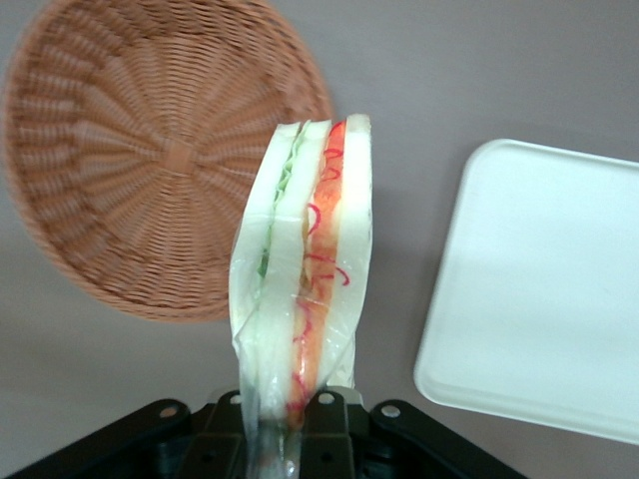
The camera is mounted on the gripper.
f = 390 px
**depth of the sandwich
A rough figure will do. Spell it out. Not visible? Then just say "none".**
thirteen centimetres

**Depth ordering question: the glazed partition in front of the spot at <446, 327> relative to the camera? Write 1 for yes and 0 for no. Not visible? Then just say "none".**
none

